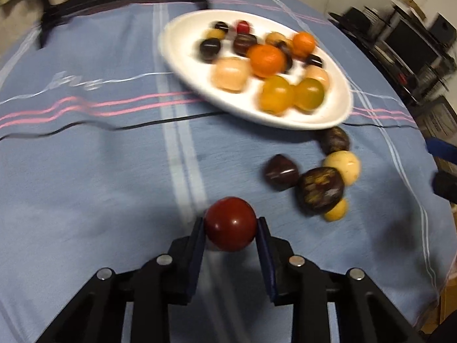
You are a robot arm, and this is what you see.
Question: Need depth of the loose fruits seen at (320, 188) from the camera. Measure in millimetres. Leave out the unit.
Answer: 153

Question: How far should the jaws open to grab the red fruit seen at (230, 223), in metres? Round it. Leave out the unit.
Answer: 0.03

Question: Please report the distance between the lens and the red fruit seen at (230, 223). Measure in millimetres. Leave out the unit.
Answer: 108

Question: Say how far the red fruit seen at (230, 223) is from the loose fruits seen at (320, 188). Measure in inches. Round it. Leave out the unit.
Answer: 3

